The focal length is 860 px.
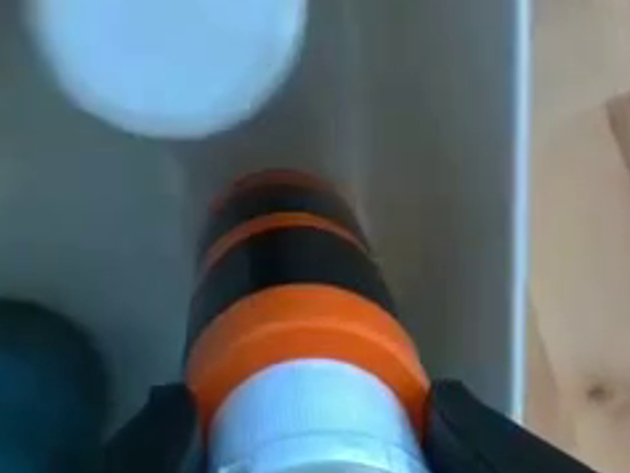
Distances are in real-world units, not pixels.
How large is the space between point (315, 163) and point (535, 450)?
120mm

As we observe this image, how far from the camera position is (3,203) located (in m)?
0.191

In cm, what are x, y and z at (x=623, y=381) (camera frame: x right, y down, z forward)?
(8.0, 3.8, 23.1)

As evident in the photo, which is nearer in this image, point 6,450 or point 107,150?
point 6,450

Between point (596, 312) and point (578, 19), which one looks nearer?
point (578, 19)

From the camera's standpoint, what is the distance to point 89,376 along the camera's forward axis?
0.194 m

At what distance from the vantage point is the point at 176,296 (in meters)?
0.204

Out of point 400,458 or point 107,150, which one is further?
point 107,150

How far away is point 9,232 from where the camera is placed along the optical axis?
193mm

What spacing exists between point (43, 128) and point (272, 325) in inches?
4.23

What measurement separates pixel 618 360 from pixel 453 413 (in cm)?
14.8

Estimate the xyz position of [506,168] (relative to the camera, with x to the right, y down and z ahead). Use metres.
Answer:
(0.026, -0.009, 0.122)

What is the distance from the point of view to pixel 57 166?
0.624 feet

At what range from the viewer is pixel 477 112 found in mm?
130

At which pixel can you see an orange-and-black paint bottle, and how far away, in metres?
(283, 264), 0.119 metres

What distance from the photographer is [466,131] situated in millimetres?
137

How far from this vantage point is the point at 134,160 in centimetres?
19.3
